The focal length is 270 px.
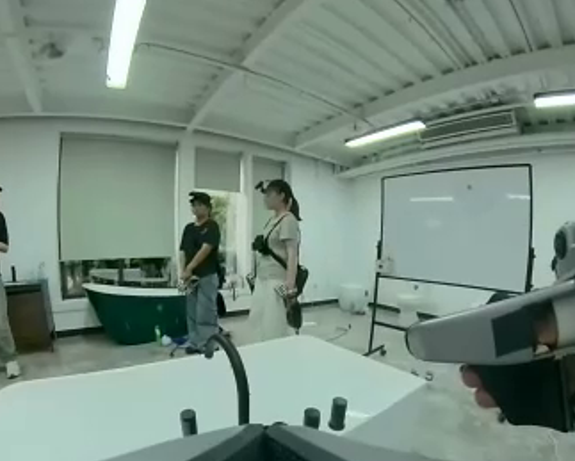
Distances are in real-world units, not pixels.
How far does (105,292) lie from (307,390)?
239.2cm

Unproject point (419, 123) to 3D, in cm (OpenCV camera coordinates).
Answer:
(151.2, -128.2, 305.2)

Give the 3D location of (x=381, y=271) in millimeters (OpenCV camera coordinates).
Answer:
(810, 327, 2251)

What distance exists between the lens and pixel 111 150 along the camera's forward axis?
3.082m

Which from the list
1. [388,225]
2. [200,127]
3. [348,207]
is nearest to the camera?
[388,225]

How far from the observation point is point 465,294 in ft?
11.024

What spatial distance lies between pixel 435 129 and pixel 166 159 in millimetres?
3556

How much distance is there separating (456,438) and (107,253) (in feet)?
12.679

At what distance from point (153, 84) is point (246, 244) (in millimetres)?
2442

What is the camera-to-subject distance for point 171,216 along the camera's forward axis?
11.497ft

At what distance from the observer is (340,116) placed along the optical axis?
3.594 metres

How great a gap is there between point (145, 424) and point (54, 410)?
314 mm

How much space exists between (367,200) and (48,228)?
4931mm

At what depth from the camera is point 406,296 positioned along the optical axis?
3.535m

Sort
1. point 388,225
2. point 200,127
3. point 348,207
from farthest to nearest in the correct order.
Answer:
point 348,207 > point 200,127 > point 388,225

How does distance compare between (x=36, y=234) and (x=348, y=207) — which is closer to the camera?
(x=36, y=234)

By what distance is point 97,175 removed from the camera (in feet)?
9.717

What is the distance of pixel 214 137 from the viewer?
12.544 ft

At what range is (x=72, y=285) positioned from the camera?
105.05 inches

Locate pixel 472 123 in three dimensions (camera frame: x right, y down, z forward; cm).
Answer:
(222.9, -139.2, 303.3)

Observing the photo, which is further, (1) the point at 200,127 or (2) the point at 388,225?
(1) the point at 200,127

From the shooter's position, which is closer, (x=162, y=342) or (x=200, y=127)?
(x=162, y=342)

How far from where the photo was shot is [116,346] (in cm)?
230.4
